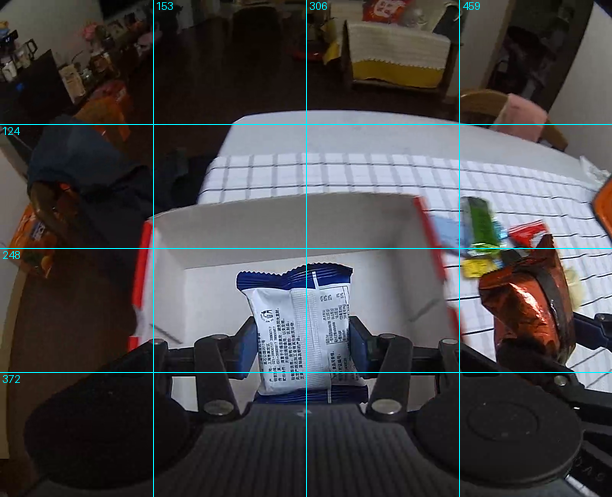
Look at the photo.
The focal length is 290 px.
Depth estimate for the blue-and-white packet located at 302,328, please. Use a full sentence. The picture puts the blue-and-white packet located at 302,328 at a depth of 13.7 centimetres.
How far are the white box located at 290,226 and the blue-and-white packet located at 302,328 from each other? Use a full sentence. A straight line from the white box located at 290,226 to the blue-and-white packet located at 302,328 would be 17.6 centimetres long.
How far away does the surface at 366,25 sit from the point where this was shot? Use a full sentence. The surface at 366,25 is at a depth of 129.5 centimetres.
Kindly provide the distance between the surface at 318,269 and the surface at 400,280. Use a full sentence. The distance from the surface at 318,269 to the surface at 400,280 is 22.4 centimetres.
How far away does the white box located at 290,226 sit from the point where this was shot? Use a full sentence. From the viewpoint of this photo, the white box located at 290,226 is 30.0 centimetres away.
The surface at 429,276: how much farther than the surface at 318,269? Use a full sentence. Relative to the camera, the surface at 429,276 is deeper than the surface at 318,269 by 11.4 centimetres.
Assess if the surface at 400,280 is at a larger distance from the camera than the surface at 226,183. No
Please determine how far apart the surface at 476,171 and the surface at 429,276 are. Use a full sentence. The surface at 429,276 lies at a distance from the surface at 476,171 of about 32.3 centimetres.
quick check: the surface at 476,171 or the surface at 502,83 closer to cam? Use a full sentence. The surface at 476,171 and the surface at 502,83 differ in depth, and the closer of them is the surface at 476,171.
